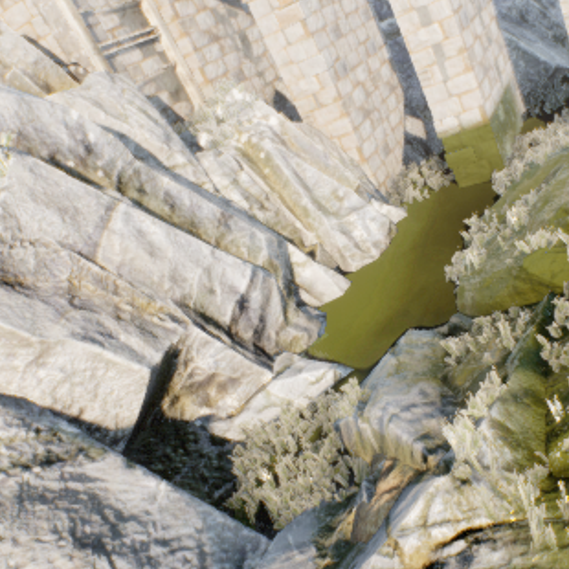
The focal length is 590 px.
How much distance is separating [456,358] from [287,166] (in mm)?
6511

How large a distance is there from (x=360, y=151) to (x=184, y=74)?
4590mm

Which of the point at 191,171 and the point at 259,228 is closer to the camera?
the point at 259,228

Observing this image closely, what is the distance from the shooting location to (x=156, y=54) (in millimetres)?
13934

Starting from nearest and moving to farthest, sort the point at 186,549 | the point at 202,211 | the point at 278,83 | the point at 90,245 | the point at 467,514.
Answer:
the point at 467,514
the point at 186,549
the point at 90,245
the point at 202,211
the point at 278,83

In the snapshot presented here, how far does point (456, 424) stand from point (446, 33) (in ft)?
29.1

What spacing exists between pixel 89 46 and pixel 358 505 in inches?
409

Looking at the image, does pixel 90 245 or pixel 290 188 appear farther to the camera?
pixel 290 188

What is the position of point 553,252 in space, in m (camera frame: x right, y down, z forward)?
(3.35, -0.40, 6.89)

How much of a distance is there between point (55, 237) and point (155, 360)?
211 centimetres

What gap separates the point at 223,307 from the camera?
937 cm

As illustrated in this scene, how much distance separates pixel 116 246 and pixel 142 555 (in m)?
4.07

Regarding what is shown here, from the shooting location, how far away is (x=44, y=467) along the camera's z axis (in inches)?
268

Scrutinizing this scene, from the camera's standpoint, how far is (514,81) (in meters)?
14.4

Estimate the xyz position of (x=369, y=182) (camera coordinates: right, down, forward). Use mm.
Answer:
(2074, -2405, 13606)

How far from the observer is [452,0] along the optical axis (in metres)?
11.1

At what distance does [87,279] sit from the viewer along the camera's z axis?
27.3 ft

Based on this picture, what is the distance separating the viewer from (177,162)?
446 inches

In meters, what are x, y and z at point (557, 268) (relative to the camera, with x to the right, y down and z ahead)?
(3.36, -0.19, 6.81)

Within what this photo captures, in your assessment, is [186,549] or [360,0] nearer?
[186,549]

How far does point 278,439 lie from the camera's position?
817cm

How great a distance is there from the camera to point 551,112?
13997mm

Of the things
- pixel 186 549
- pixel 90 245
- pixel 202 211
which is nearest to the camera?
pixel 186 549
